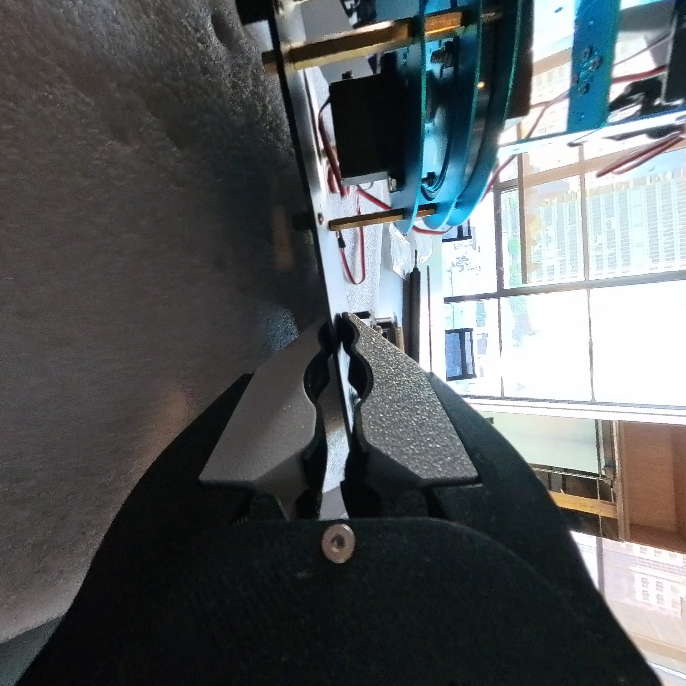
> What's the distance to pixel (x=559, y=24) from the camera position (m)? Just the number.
2.147
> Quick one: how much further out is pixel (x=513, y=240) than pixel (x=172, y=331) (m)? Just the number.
3.141
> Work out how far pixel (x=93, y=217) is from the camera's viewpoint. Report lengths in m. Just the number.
0.094
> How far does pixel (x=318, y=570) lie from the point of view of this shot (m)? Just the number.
0.047
